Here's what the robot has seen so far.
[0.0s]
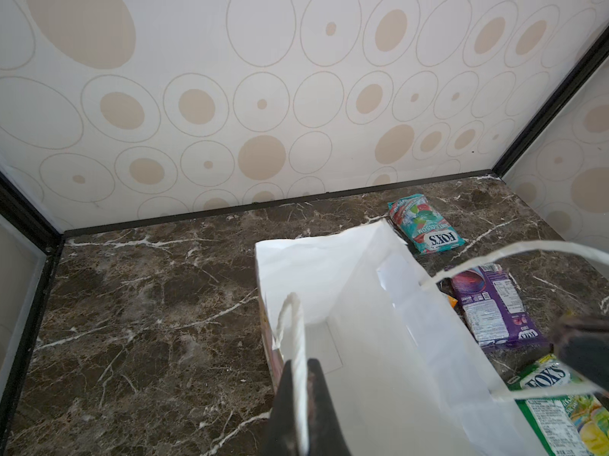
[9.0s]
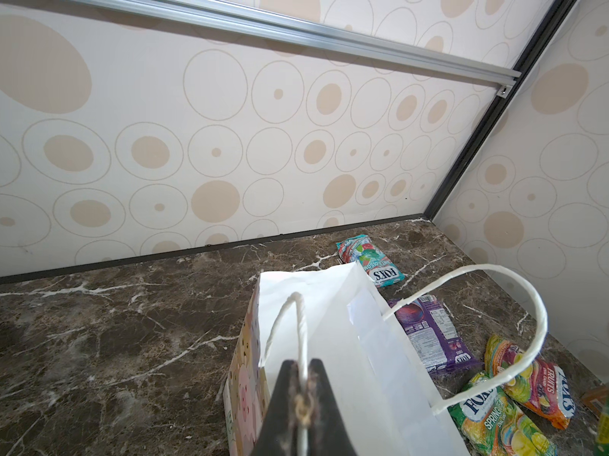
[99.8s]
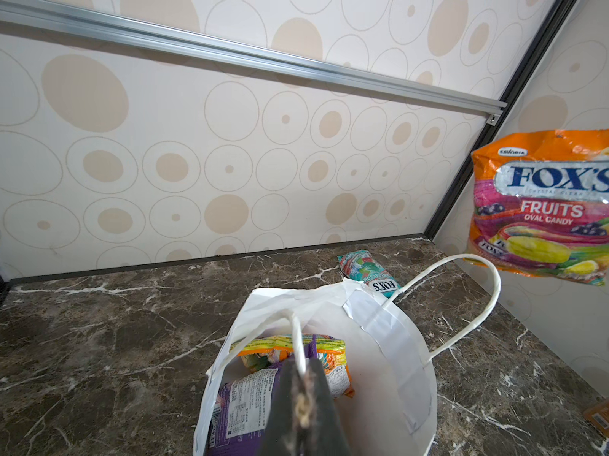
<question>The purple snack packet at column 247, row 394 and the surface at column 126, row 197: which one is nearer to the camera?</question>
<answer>the purple snack packet at column 247, row 394</answer>
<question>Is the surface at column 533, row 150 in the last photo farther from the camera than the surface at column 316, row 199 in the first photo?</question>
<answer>no</answer>
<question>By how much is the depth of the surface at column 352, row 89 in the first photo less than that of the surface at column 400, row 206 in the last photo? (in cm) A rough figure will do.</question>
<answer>37 cm</answer>
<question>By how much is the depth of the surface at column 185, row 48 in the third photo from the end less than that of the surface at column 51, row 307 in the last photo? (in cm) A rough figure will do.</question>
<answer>8 cm</answer>
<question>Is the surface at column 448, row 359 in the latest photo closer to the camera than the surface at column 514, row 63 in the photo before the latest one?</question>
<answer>yes</answer>
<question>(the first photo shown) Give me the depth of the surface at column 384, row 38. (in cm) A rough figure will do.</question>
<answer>45 cm</answer>
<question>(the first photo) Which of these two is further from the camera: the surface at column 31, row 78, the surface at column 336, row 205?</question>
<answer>the surface at column 336, row 205</answer>
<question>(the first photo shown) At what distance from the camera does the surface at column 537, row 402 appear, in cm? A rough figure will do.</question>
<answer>38 cm</answer>
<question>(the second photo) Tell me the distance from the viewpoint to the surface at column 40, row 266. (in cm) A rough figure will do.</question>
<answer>48 cm</answer>
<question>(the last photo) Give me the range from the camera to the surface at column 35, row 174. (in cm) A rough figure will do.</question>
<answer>42 cm</answer>
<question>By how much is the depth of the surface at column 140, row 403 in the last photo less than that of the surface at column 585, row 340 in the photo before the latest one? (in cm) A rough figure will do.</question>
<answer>27 cm</answer>
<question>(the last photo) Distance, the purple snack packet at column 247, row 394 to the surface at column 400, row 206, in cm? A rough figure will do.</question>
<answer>76 cm</answer>
